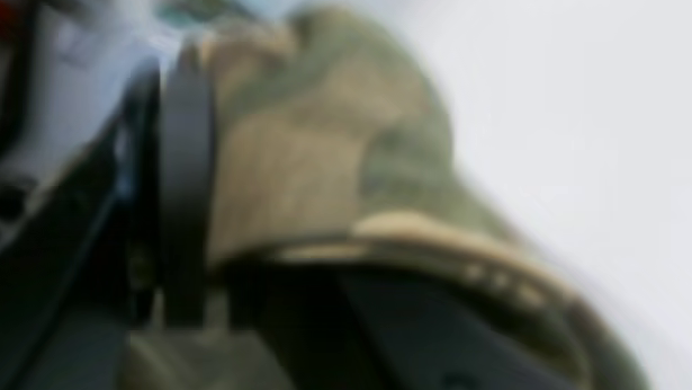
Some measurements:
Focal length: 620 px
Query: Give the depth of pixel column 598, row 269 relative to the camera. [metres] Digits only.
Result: 0.381
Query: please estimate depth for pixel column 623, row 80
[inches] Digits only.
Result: 16.6
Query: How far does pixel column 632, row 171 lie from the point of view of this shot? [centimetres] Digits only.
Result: 39.5
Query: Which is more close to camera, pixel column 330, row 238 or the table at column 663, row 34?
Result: pixel column 330, row 238
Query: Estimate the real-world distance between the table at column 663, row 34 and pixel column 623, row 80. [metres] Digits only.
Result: 0.036
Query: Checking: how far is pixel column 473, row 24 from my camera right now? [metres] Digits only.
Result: 0.499
